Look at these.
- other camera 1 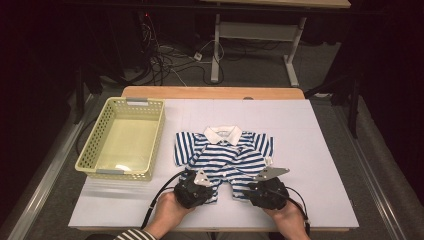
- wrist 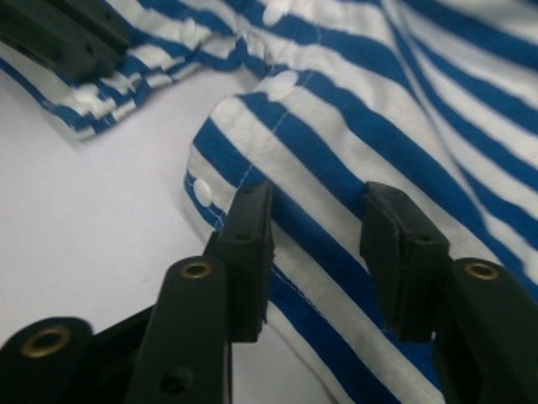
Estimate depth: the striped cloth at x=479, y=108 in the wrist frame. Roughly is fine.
5 inches.

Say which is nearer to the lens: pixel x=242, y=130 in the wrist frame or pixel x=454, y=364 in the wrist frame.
Pixel x=454, y=364 in the wrist frame.

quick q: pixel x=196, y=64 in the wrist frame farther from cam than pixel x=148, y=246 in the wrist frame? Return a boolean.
True

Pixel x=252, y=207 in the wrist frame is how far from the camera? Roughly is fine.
3 inches.

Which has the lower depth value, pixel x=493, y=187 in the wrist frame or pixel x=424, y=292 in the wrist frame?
Pixel x=424, y=292 in the wrist frame.

